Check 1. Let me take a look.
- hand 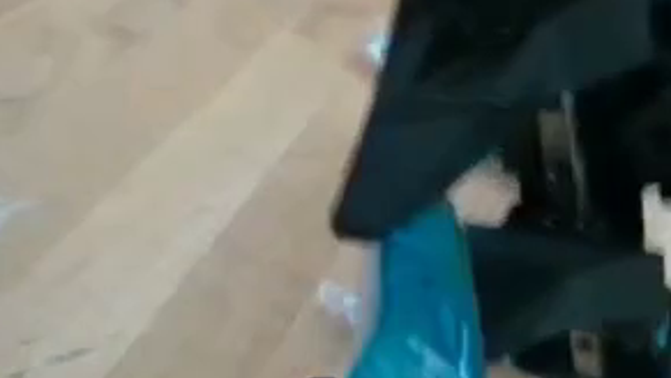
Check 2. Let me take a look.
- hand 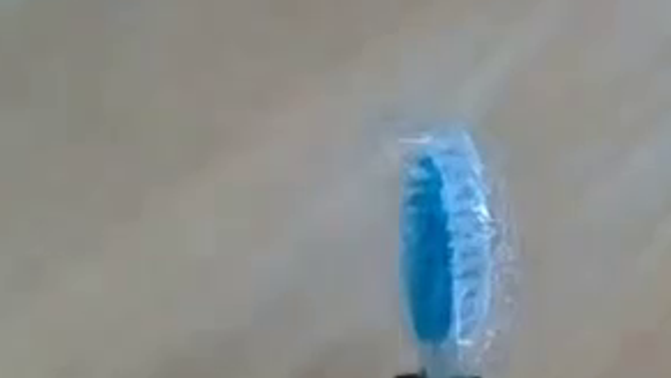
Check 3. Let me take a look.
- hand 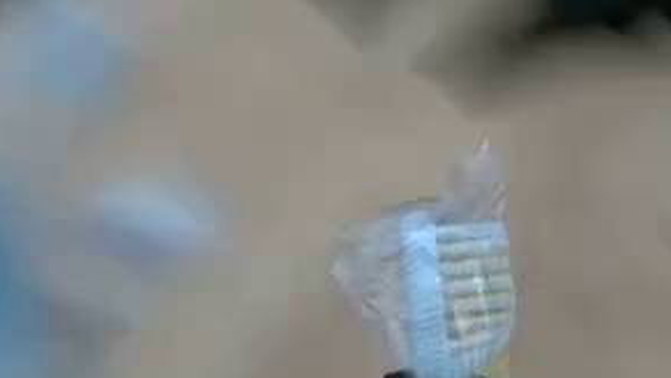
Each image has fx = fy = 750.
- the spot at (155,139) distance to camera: 16 inches
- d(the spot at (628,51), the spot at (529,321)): 10 inches
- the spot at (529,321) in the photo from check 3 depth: 14 inches
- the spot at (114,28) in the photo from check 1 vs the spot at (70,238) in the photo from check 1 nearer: the spot at (70,238) in the photo from check 1
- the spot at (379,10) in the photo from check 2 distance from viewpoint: 7 inches
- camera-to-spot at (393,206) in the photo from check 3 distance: 16 inches
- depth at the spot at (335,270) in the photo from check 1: 13 inches
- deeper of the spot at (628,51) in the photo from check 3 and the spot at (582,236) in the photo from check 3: the spot at (628,51) in the photo from check 3
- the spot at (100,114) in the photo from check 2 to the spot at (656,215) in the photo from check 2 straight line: 5 inches
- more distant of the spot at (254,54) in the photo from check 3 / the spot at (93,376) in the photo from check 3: the spot at (254,54) in the photo from check 3
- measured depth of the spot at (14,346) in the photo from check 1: 10 inches
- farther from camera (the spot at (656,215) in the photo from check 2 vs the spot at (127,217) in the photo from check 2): the spot at (656,215) in the photo from check 2
